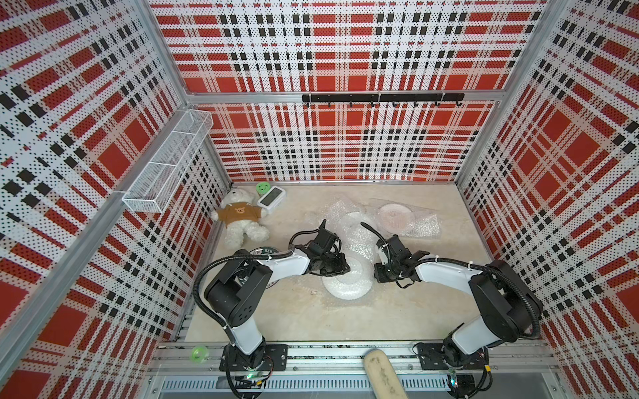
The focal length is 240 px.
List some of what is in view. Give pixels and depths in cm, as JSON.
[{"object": "white green small device", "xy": [269, 201], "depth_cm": 109.5}, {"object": "pink plate in wrap", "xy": [396, 218], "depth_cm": 108.5}, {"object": "beige teddy bear", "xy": [242, 216], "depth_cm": 101.3}, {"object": "wooden brush handle", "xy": [385, 382], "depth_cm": 67.2}, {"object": "black hook rail", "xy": [372, 99], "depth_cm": 91.1}]
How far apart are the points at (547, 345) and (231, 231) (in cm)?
114.4
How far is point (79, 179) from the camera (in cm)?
54.5
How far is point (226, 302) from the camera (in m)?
0.470
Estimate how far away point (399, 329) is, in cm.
81.7
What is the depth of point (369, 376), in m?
0.693
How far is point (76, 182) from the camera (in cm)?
54.0
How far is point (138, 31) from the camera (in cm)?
72.0
